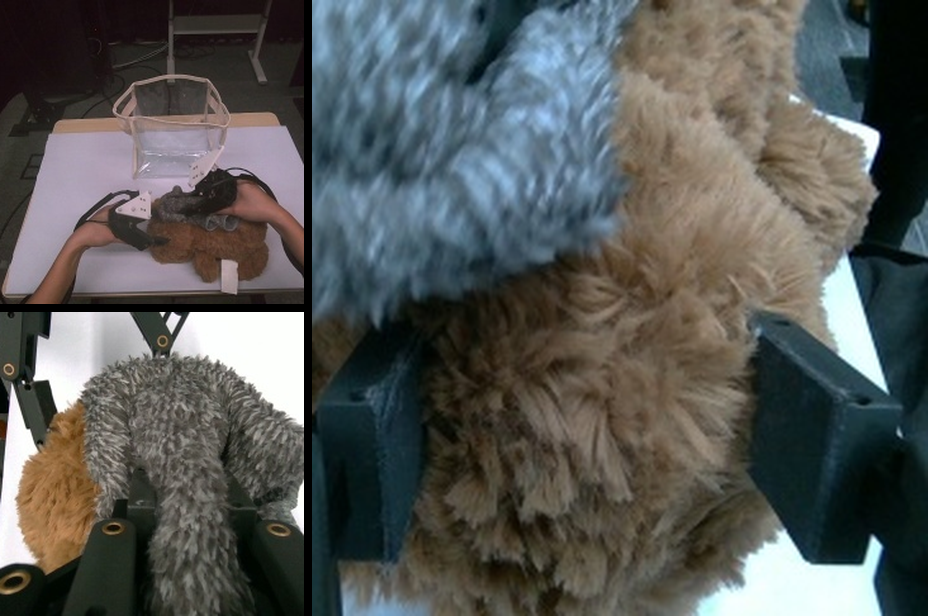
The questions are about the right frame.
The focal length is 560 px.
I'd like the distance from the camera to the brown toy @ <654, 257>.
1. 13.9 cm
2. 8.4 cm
2

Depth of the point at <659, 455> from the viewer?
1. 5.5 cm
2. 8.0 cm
2

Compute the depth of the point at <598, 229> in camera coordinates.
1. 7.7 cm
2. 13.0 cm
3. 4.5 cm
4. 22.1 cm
1

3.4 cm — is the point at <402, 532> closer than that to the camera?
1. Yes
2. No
2

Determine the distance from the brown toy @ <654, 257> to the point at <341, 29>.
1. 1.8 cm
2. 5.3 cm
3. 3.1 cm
2

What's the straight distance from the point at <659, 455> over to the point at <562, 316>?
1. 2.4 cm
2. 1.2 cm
1

